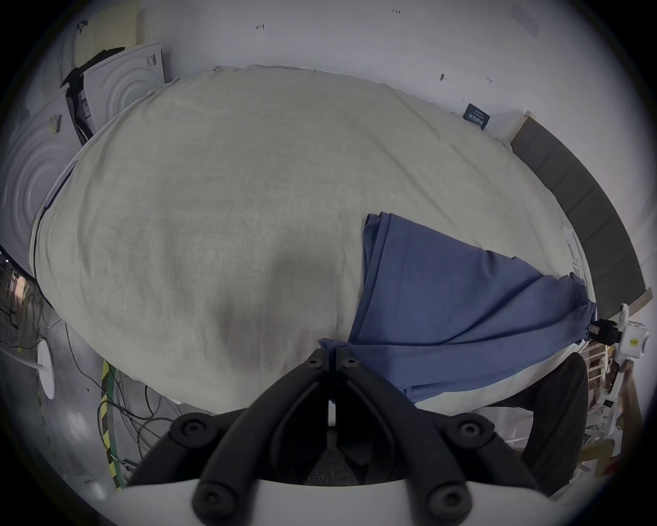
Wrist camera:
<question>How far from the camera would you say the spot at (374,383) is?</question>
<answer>6.9 cm</answer>
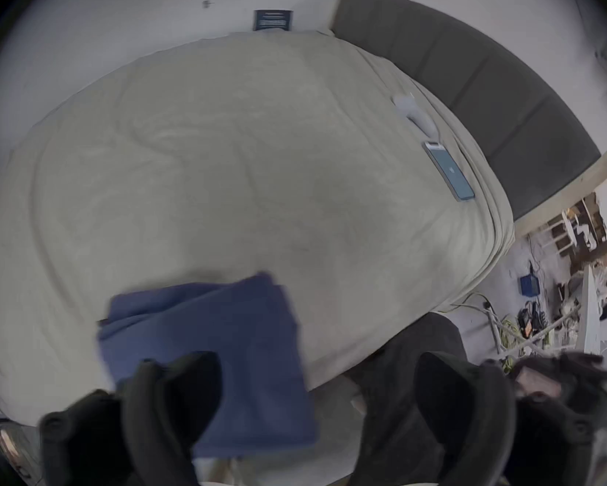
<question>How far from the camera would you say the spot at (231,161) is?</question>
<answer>28.4 cm</answer>
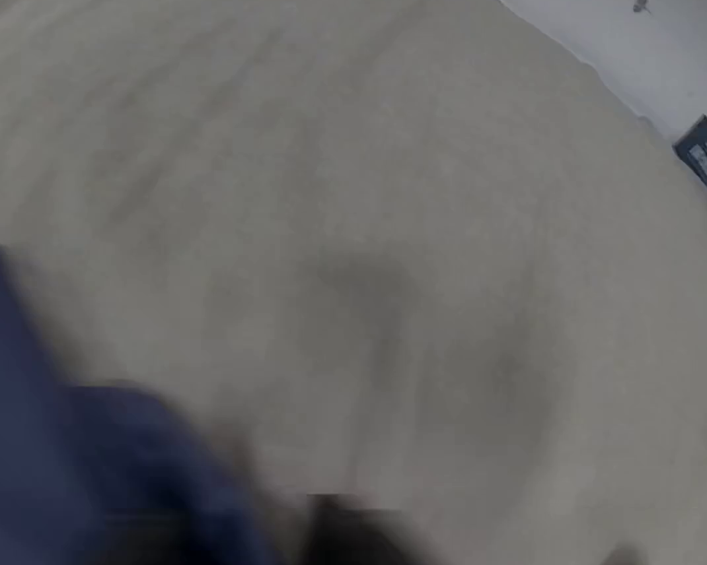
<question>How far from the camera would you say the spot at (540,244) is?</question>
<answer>17.5 cm</answer>
